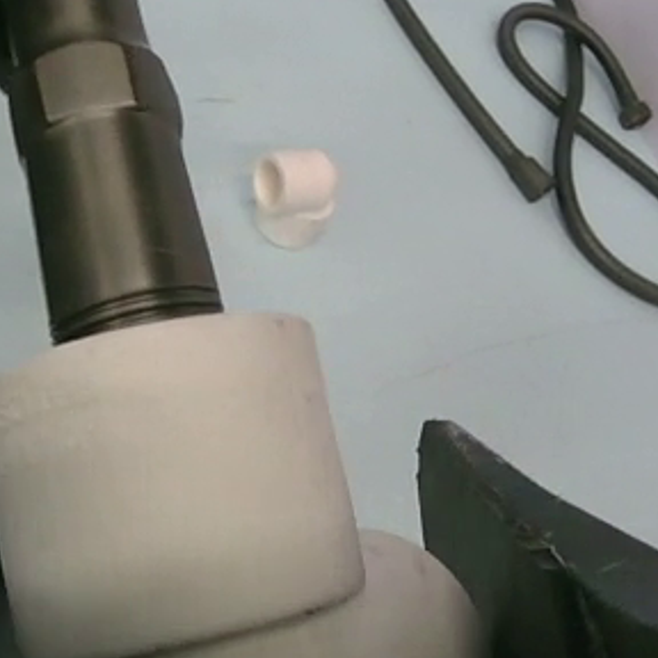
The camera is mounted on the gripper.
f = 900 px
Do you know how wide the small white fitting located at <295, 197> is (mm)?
44
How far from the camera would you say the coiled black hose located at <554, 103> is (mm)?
673
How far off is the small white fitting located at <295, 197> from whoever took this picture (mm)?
463
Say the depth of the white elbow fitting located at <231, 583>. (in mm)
86
